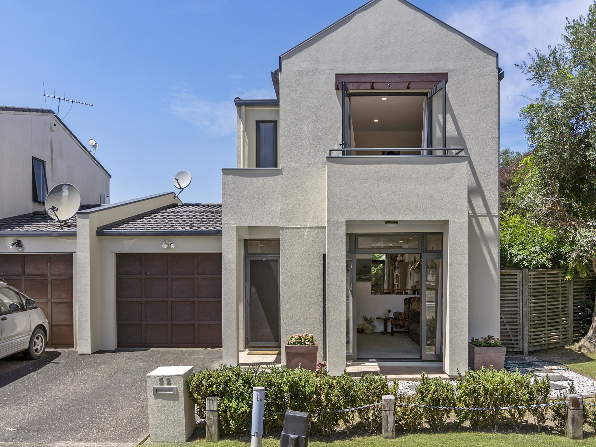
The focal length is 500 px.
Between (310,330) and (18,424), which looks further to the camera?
(310,330)

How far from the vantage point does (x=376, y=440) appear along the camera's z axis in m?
6.20

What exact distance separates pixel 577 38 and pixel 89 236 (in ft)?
41.1

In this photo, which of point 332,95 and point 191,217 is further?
point 191,217

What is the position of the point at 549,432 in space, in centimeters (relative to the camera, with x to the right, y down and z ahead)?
(342, 285, 645)

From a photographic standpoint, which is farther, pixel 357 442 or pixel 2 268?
pixel 2 268

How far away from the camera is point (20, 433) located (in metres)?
6.66

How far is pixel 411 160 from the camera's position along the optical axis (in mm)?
9686

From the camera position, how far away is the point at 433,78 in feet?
34.9

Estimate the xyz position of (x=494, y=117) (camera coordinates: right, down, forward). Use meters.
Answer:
(4.15, -2.18, 10.73)

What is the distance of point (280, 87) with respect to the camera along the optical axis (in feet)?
36.0

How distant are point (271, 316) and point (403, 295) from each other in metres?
3.63

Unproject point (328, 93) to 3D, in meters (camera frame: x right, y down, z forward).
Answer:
(0.66, -2.71, 10.95)

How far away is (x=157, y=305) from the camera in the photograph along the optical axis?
1313 centimetres

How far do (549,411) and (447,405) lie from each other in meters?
1.46

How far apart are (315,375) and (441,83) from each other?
7071 mm

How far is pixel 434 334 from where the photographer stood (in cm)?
1069

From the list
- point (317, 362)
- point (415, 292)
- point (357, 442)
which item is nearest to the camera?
point (357, 442)

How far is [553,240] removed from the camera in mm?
12416

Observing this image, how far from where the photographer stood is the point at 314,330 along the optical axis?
10.2 m

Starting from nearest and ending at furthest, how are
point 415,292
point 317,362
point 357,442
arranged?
1. point 357,442
2. point 317,362
3. point 415,292

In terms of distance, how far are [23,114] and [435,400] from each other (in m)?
15.3

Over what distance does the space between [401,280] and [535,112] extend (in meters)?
5.48
